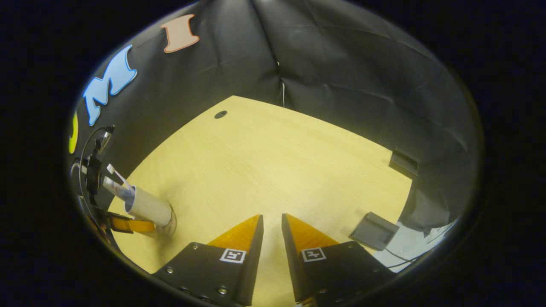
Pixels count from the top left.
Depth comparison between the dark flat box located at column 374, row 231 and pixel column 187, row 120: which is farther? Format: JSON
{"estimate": "pixel column 187, row 120"}
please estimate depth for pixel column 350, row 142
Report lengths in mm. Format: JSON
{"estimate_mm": 290}
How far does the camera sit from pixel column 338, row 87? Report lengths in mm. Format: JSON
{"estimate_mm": 452}
